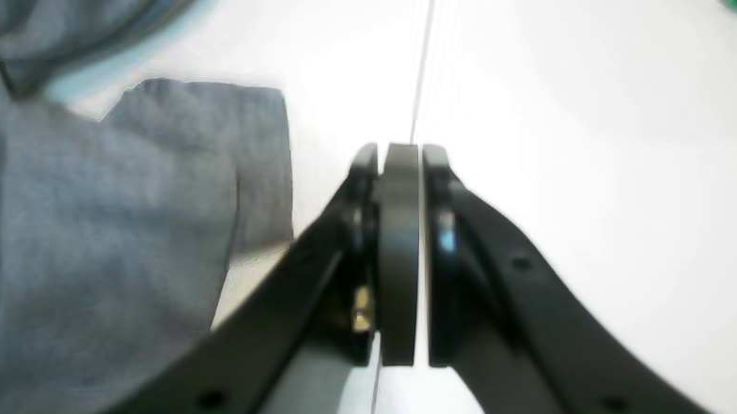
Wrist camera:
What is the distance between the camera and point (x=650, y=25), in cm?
27.4cm.
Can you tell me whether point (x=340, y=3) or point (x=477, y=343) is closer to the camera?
Point (x=477, y=343).
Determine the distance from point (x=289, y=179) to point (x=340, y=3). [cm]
9.6cm.
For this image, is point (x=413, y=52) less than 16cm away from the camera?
No.
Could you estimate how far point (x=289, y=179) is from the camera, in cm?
24.6cm.
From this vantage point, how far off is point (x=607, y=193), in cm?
25.5cm.
